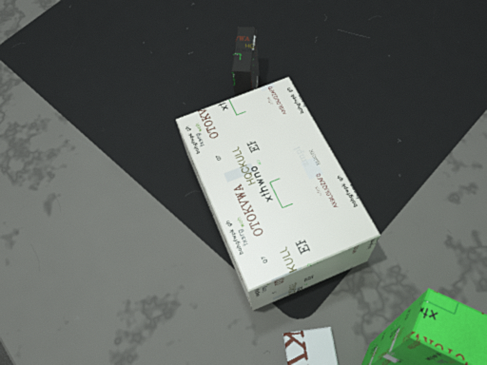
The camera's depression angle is 63°.
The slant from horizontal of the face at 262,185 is 0°.
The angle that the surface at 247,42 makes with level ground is 1°.
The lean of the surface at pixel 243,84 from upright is 0°.
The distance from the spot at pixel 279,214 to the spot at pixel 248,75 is 10 centimetres.
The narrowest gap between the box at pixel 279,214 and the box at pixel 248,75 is 1 centimetre.
